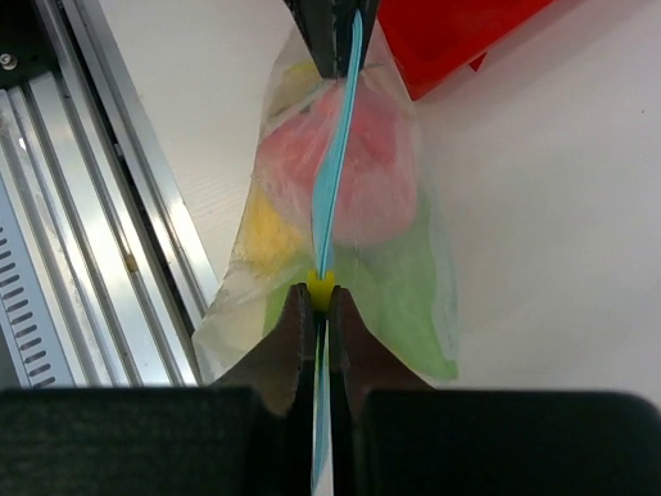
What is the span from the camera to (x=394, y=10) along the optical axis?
1.374ft

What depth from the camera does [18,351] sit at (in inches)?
15.56

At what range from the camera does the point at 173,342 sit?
1.290ft

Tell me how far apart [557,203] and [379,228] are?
0.239 m

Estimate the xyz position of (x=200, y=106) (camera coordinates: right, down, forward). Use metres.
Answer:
(-0.110, -0.120, 0.420)

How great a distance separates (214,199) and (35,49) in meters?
0.209

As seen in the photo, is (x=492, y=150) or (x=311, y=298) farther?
(x=492, y=150)

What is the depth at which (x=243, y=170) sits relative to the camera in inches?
16.18

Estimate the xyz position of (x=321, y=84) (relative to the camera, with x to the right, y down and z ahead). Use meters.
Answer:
(-0.004, -0.063, 0.193)

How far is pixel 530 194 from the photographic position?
0.401m

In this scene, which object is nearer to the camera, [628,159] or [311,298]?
[311,298]

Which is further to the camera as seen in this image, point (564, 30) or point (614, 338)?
point (564, 30)

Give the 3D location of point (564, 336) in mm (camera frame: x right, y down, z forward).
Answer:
(178, 67, 384)

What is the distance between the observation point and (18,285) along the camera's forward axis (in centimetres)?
40.3

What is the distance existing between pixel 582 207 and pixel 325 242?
1.053 ft

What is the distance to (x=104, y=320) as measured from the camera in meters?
0.396

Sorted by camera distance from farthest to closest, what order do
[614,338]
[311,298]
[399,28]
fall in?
[399,28] → [614,338] → [311,298]

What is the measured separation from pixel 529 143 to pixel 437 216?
103 mm

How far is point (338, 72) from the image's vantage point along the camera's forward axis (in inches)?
7.23

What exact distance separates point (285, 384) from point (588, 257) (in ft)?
1.236

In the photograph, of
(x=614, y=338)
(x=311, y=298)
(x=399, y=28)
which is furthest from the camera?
(x=399, y=28)

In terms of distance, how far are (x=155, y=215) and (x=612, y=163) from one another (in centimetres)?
37.4

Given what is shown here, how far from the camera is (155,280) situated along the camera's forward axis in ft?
1.314
